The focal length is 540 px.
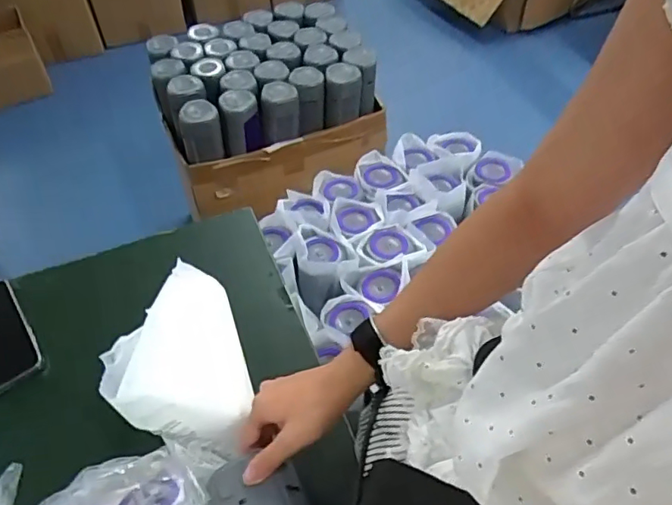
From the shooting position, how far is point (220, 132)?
115.6 cm

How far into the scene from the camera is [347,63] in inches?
50.16

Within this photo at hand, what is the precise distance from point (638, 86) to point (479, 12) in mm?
2507

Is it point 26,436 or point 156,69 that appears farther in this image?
point 156,69

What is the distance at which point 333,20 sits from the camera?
1.41 metres

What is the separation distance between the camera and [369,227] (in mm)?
916

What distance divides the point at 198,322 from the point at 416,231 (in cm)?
43.3

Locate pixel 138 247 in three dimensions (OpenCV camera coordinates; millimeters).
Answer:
(-276, -7, 736)

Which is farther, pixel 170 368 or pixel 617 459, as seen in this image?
pixel 170 368

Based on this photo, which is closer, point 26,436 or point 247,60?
point 26,436

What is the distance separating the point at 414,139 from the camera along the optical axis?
1047mm

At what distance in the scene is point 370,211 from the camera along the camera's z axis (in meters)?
0.94

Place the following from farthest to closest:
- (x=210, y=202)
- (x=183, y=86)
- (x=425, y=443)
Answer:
(x=210, y=202), (x=183, y=86), (x=425, y=443)

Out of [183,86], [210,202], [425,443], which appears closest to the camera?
[425,443]

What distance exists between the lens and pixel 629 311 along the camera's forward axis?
0.687 ft

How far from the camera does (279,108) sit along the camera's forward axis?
117.4cm

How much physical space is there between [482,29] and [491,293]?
245.5 centimetres

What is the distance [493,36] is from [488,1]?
0.17 m

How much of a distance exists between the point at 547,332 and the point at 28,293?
68.2cm

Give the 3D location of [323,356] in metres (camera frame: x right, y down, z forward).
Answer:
(-0.019, 0.148, 0.764)

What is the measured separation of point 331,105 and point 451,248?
0.92 metres

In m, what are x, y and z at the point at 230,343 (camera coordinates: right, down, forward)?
(-0.118, 0.102, 0.598)

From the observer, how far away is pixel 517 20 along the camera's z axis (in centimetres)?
257.5
